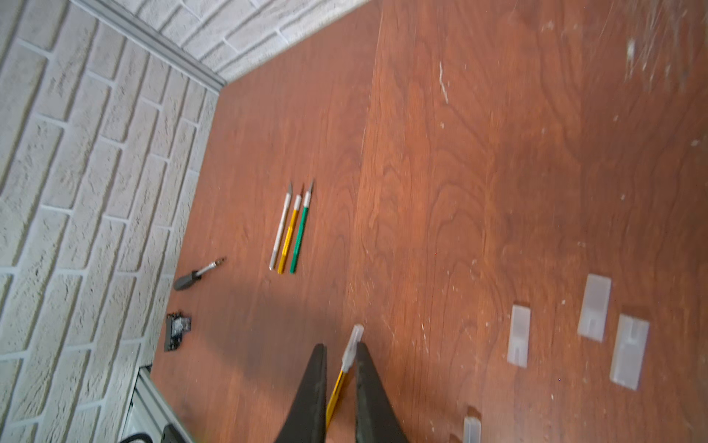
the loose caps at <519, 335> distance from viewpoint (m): 0.193
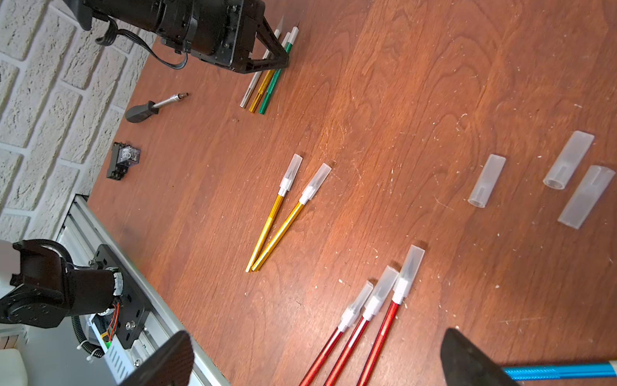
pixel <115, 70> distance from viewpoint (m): 0.603
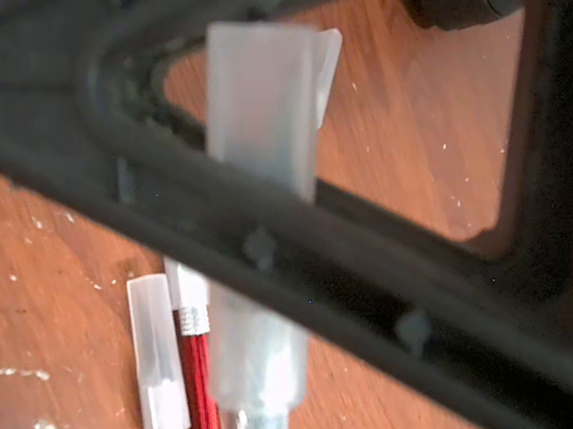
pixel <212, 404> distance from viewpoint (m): 0.171
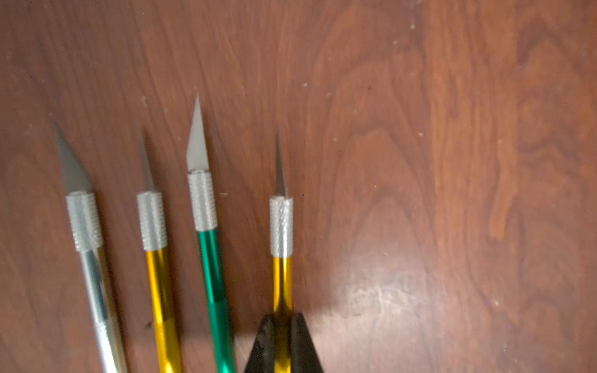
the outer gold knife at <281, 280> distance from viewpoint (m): 0.090
